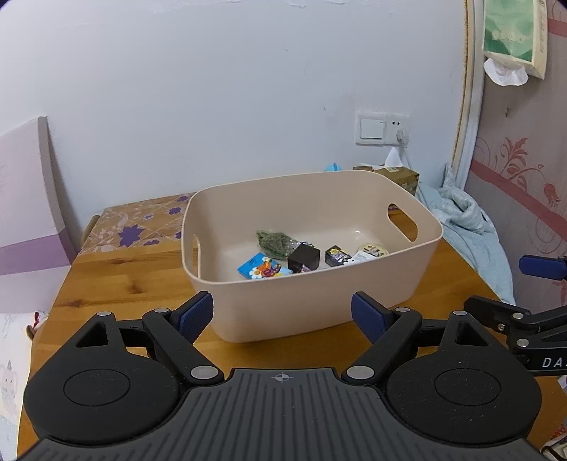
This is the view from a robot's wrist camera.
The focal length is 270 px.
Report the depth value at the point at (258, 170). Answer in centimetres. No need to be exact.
About 63 cm.
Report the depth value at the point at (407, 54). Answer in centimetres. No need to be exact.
About 52 cm.
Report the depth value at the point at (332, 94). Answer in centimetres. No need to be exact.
About 56 cm.
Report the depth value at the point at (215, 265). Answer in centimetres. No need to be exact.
About 39 cm.
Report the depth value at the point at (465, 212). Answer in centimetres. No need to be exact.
About 55 cm.
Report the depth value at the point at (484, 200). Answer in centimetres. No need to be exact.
About 65 cm.
